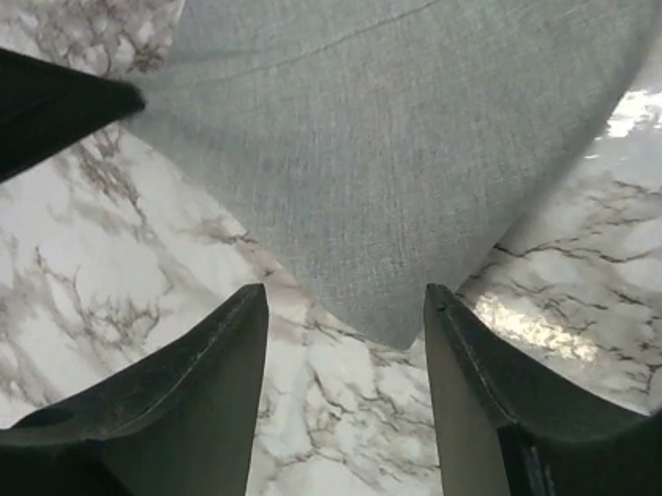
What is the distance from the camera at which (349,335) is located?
12.62 inches

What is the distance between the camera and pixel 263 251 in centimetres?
35.0

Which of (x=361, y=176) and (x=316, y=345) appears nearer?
(x=361, y=176)

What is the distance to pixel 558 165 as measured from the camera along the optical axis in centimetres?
24.4

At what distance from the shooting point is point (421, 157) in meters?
0.27

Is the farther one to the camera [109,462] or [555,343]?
[555,343]

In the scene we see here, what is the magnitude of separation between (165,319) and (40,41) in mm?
227

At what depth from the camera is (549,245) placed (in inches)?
9.92

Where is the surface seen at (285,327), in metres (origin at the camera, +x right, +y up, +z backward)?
(-0.025, -0.044, -0.347)

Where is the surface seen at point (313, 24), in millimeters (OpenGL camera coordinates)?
(-8, 110, -302)

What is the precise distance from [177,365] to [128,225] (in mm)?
341

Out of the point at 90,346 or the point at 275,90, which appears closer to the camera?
the point at 275,90

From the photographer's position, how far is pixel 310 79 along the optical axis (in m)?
0.30

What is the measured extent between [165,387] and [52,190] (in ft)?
1.40

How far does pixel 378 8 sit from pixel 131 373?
229 mm

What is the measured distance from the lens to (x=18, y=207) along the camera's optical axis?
1.649 feet

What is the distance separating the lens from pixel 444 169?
0.880 feet
